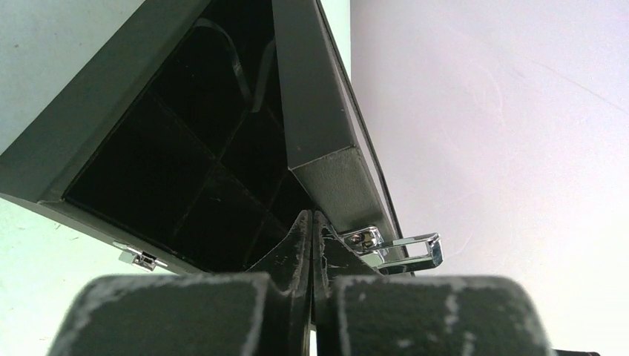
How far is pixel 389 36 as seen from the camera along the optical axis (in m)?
0.598

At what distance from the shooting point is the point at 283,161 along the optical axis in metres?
0.333

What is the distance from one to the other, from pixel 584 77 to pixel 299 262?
602mm

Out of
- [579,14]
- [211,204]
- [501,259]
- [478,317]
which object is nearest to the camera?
[478,317]

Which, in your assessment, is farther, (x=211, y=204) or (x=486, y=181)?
(x=486, y=181)

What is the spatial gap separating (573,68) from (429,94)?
0.215 m

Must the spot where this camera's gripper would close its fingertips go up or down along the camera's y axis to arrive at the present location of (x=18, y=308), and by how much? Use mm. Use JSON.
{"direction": "down", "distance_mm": 59}

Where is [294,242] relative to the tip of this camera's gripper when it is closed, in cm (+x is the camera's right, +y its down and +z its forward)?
(-0.5, 0.2, -4.7)

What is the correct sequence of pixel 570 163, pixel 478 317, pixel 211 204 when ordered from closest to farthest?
pixel 478 317 → pixel 211 204 → pixel 570 163

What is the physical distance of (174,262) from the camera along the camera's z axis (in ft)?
0.690

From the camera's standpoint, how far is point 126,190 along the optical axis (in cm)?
17.3

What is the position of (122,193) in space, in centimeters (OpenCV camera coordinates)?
(-10.4, 0.8, 17.0)

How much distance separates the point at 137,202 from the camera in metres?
0.181

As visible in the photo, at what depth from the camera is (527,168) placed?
55.0cm

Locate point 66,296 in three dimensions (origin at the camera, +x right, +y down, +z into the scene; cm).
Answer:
(-16.6, 7.8, 21.0)

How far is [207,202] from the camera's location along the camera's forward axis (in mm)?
239

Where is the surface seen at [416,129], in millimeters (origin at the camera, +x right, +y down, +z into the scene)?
(196, -98, 621)

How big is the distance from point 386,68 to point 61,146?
56.9 cm

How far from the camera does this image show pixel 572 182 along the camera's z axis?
52.4 cm

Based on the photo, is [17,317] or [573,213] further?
[573,213]

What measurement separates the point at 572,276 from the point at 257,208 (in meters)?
0.592

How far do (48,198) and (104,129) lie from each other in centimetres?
3.9

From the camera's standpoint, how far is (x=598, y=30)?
46.3cm

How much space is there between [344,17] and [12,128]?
1.618 ft

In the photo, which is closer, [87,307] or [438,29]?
[87,307]

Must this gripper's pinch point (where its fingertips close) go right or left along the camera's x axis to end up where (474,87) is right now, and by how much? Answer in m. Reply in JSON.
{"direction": "right", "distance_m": 0.279}

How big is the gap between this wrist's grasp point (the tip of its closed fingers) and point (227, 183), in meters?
0.129
